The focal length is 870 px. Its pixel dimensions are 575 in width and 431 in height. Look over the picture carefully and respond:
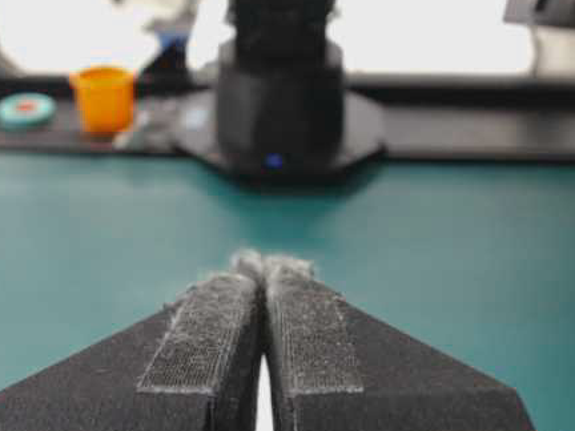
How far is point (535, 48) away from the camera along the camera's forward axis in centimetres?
113.1

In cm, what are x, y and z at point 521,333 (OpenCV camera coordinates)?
(16.2, 8.2, 60.1)

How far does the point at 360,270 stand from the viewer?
660mm

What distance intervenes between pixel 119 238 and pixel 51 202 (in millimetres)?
85

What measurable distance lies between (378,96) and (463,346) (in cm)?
41.7

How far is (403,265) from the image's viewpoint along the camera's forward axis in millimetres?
669

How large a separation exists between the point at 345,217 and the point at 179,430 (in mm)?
651

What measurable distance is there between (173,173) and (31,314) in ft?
0.73

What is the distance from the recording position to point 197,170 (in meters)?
0.79

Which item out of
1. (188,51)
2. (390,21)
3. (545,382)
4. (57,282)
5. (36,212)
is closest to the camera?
(545,382)

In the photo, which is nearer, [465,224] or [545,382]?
[545,382]

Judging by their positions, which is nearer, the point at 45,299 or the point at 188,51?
the point at 45,299

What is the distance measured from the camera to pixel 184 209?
73.1 centimetres

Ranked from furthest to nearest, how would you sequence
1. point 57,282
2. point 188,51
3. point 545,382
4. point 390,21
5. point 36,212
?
point 390,21 > point 188,51 > point 36,212 > point 57,282 > point 545,382

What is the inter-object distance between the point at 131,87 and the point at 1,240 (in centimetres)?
24.5

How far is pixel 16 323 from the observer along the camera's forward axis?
59.4 cm

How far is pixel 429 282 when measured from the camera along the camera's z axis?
650mm

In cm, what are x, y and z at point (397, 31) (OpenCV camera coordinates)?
(14.5, -24.4, 115.8)

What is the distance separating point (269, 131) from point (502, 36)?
1.753 ft

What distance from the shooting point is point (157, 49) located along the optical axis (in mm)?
1074

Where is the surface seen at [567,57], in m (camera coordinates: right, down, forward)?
(0.358, -0.201, 1.119)

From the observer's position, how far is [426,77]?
0.95 metres

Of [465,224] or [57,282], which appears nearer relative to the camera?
[57,282]
